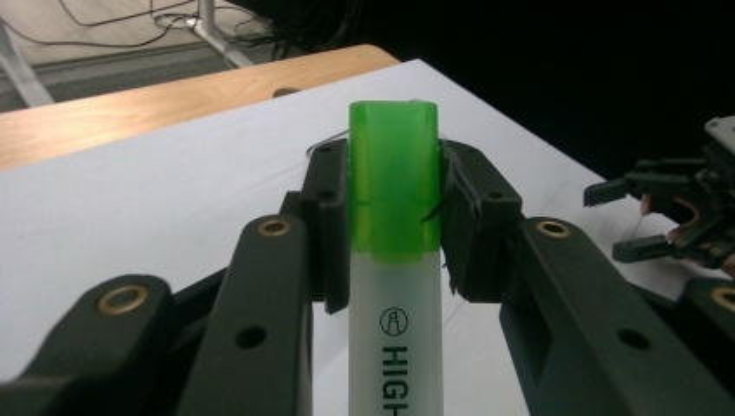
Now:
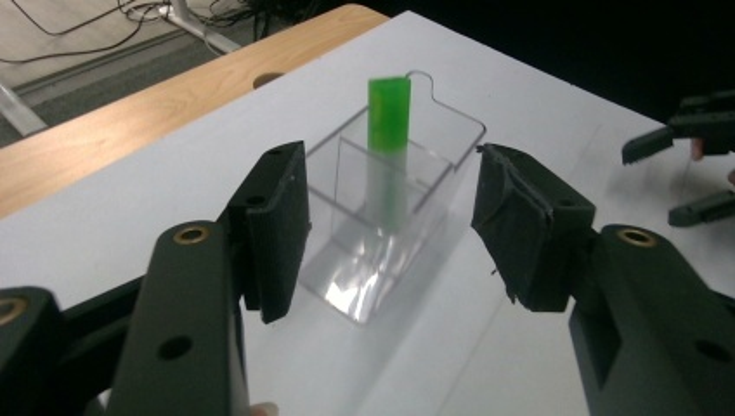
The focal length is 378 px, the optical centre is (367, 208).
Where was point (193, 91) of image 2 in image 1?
[219, 89]
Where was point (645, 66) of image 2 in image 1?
[620, 147]
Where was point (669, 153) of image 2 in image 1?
[623, 215]
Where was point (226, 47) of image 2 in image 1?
[242, 65]
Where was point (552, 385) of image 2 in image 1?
[492, 378]
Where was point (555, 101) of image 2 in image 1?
[533, 155]
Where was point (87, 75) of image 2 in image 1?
[106, 66]
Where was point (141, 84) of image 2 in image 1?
[155, 83]
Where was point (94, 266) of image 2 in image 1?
[113, 213]
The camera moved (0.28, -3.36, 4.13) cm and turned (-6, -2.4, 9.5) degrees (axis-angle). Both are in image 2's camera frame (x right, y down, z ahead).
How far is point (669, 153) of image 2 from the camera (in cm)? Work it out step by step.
In image 1: (623, 215)
Lens distortion: small
Without the rotation = (623, 215) rotated by (6, 2.4, -9.5) degrees = (644, 130)
Disparity in x = 644 - 669 = -25 px
Pixels from centre = 644 - 367 = 277 px
Depth = (focal length * move right - pixels from centre * move ahead) / disparity = (378 * 0.28 - 277 * 4.13) / (-25) = (105.84 - 1144.01) / (-25) = -1038.17 / (-25) = 41.5 cm
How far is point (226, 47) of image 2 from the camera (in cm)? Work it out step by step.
In image 1: (242, 65)
Lens distortion: small
Without the rotation = (242, 65) rotated by (6, 2.4, -9.5) degrees = (229, 43)
Disparity in y = 43 - 47 = -4 px, too small to triangulate
Depth ~ 151.3 cm
